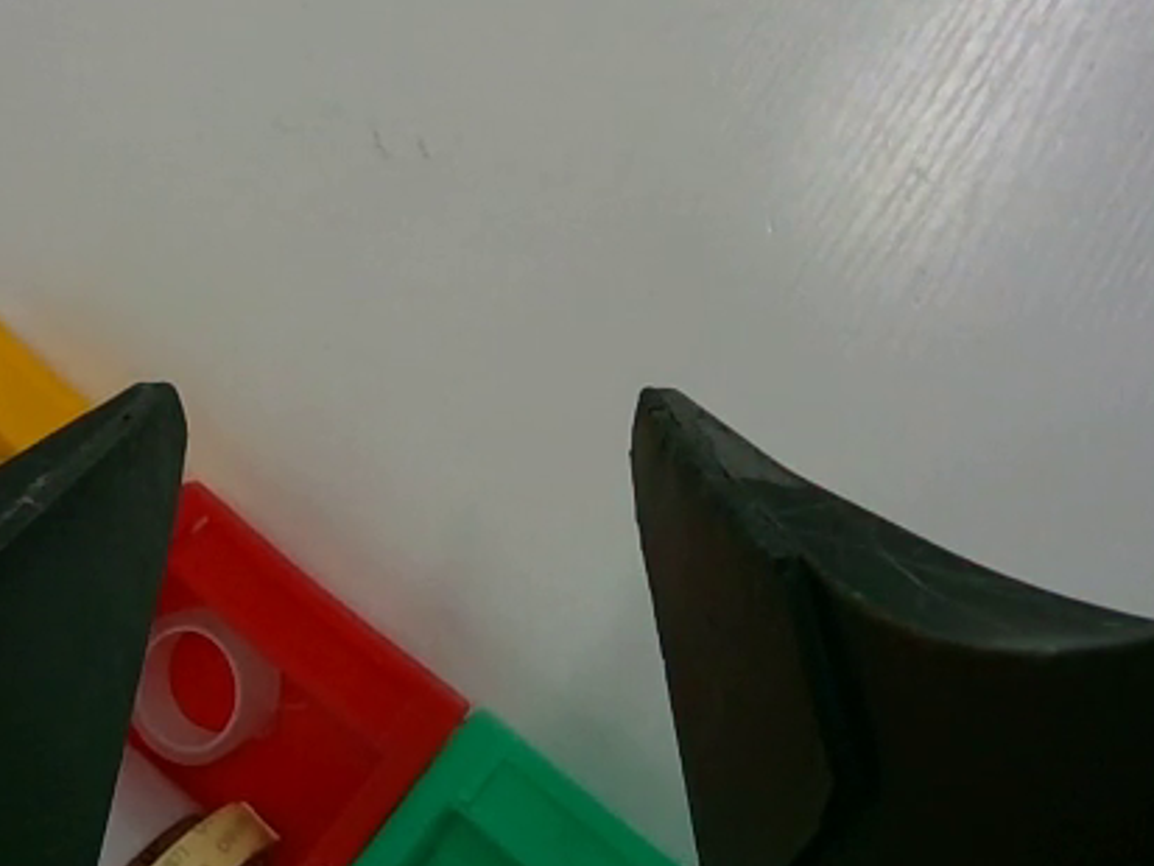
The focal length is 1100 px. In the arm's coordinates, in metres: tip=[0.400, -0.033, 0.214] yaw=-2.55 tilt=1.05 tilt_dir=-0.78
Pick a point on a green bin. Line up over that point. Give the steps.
Green bin: at (495, 842)
Where the gripper would land: (647, 422)
Offset right in the image ≈ -0.040 m
Offset up in the image ≈ -0.118 m
Image right, in the arm's axes = (cos(yaw), sin(yaw)) = (cos(-2.55), sin(-2.55)) = (-0.830, -0.558)
Image up, in the arm's axes = (-sin(yaw), cos(yaw)) = (0.558, -0.830)
Move = offset right × image right + offset up × image up = -0.040 × (-0.830, -0.558) + (-0.118) × (0.558, -0.830) = (-0.033, 0.120) m
New position = tip + move = (0.400, -0.033) + (-0.033, 0.120) = (0.367, 0.087) m
Length of the move = √((-0.033)² + 0.120²) = 0.124 m
Lined up to begin with (within 0.02 m)? 0.124 ≥ 0.02, so no
